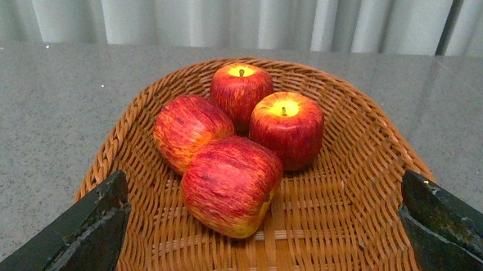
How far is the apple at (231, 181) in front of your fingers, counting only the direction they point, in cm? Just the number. 8.5
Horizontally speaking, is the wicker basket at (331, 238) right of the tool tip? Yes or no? Yes.
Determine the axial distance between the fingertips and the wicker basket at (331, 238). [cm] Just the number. 8.6
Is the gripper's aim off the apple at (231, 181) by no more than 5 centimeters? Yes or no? No.
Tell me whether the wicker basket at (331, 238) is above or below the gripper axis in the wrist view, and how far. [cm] down: 14.1
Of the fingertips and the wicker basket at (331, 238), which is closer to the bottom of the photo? The wicker basket at (331, 238).
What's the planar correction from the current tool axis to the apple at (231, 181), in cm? left: 0.8, down: 8.2
